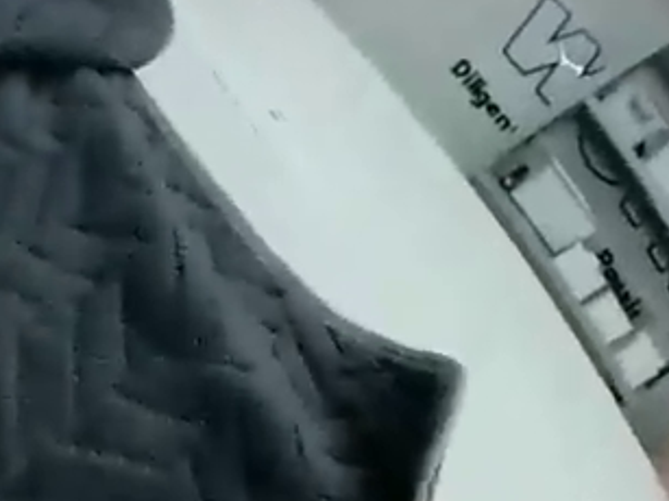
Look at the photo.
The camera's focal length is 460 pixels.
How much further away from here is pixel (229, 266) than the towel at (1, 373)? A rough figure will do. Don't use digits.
Sixty-nine millimetres
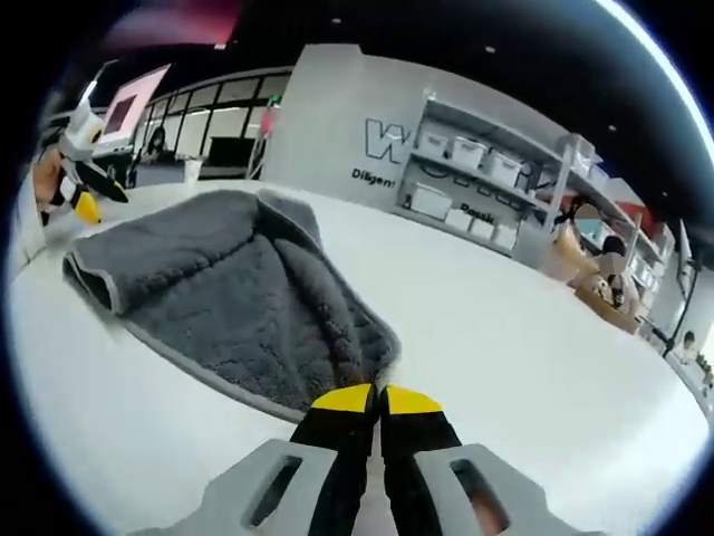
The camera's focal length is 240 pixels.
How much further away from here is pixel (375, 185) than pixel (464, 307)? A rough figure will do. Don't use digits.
Two thousand two hundred eighty-six millimetres
